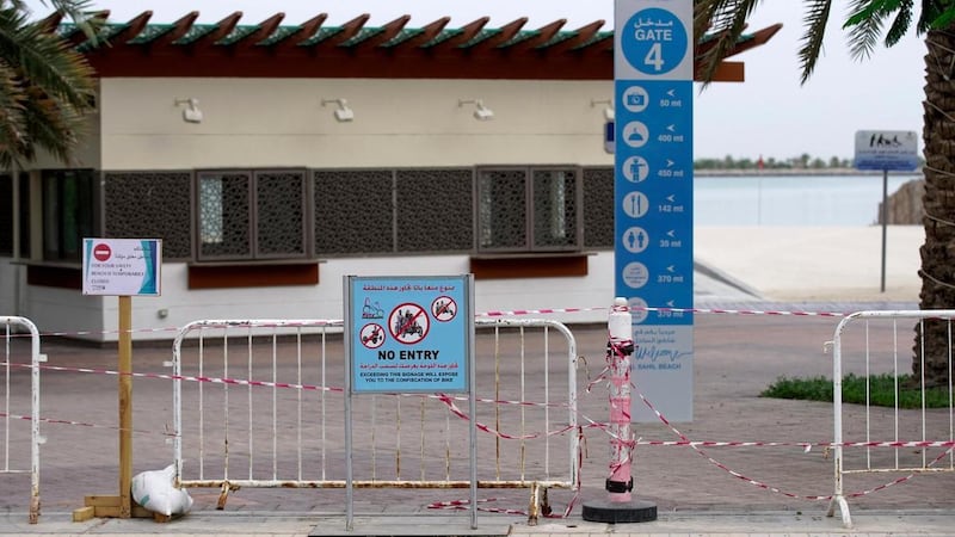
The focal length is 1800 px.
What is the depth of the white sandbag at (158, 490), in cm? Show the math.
Edge pixels: (132, 498), (192, 498)
True span ≈ 33.8 cm
Apparent span = 192 - 132 = 60 px
Depth = focal length * true span / apparent span = 1800 * 33.8 / 60 = 1014.0 cm
